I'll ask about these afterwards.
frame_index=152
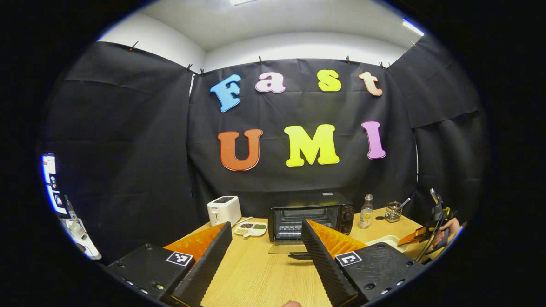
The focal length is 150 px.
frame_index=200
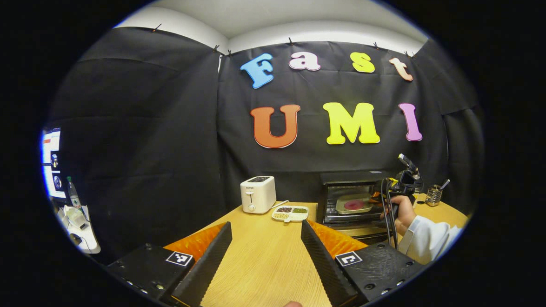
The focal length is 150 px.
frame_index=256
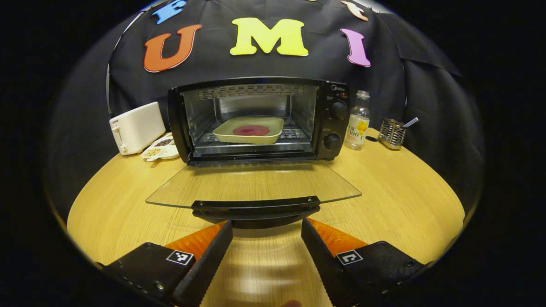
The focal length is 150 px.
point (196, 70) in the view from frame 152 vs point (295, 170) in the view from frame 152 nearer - Point (295, 170) in the view from frame 152.
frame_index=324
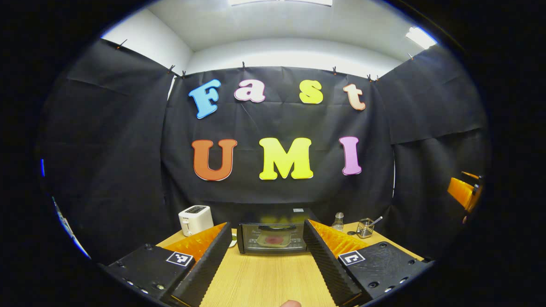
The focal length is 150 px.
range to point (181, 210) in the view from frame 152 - 0.794 m.
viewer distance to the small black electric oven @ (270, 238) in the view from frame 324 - 0.495 m.
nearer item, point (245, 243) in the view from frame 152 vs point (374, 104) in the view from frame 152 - Point (245, 243) in the view from frame 152.
